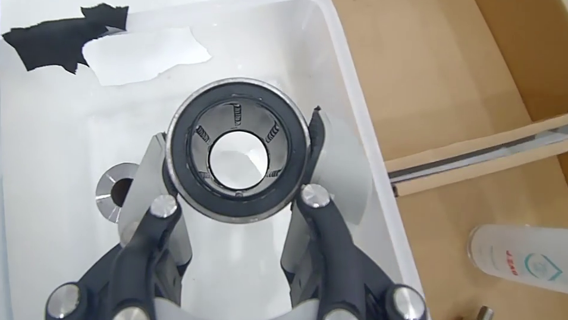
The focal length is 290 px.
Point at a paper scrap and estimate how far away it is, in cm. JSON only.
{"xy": [145, 53], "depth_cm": 17.8}
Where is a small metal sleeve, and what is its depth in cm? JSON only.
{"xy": [116, 192], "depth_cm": 17.9}
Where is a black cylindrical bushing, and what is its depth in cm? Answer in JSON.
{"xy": [238, 157], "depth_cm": 23.2}
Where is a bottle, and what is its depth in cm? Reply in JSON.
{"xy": [545, 264], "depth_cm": 15.4}
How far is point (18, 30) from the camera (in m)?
0.14
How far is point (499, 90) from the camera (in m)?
0.25
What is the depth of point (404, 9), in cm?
26.7
